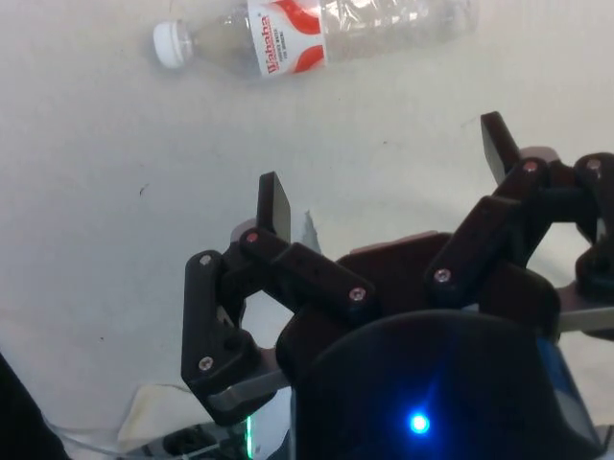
please estimate depth for the spot at pixel column 213, row 15
a. 251 millimeters b. 1418 millimeters c. 447 millimeters d. 796 millimeters

c

How far off is the spot at pixel column 176, row 425 from whoever took this picture?
a. 215 millimeters b. 327 millimeters c. 497 millimeters d. 755 millimeters

d

The spot at pixel column 156, row 172 is less than 1200 millimeters from camera, true?
a. Yes b. No

a

I want to know how far the spot at pixel column 191, row 201 is from the camera.
a. 841 millimeters b. 552 millimeters

b

what depth is the spot at pixel column 85, row 382 at
a. 706 millimeters b. 1224 millimeters

a

I need the actual distance from the spot at pixel column 213, row 15 to the spot at pixel column 36, row 407, not the on-screen one.
a. 552 millimeters b. 309 millimeters

a

How far does the camera sit from the spot at pixel column 45, row 333?
a. 355 millimeters b. 653 millimeters

b

